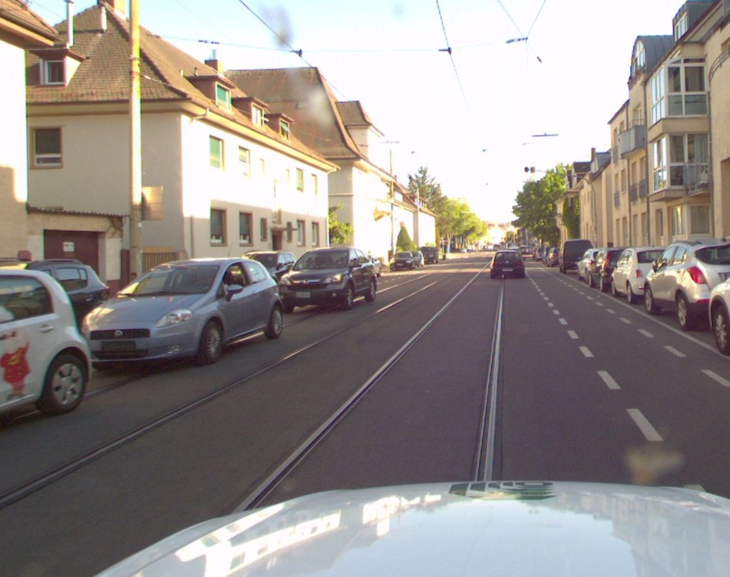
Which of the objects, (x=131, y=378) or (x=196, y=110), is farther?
(x=196, y=110)

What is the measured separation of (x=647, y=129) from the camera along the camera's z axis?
89.8 feet

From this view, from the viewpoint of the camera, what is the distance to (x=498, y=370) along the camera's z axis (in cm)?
759

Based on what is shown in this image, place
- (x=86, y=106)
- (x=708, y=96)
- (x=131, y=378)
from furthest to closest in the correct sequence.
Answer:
(x=86, y=106), (x=708, y=96), (x=131, y=378)

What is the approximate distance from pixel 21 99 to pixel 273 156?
16.4 meters

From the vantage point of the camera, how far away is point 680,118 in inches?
866

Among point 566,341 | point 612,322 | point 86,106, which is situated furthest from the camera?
point 86,106

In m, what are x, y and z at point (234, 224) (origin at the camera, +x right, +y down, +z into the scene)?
(-5.21, -2.77, 28.33)

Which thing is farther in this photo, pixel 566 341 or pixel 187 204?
pixel 187 204

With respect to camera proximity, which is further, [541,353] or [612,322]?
[612,322]

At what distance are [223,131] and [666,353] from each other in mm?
22465

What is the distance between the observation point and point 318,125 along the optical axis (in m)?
51.9

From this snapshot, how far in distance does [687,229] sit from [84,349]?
70.4 feet

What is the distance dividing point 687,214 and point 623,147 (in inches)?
334

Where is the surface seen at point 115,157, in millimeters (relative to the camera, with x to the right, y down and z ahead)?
(-8583, -4677, 24640)

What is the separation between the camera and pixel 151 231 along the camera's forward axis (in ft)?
80.4

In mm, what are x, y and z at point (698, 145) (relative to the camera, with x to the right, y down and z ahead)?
(12892, -5415, 22241)

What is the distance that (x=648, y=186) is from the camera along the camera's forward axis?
90.7ft

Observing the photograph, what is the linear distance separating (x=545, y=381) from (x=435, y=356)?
84.6 inches

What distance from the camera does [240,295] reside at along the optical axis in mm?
10524

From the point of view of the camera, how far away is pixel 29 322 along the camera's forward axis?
21.7 ft

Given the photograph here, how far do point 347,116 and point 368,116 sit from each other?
7.71 feet

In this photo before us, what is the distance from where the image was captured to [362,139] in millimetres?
53165
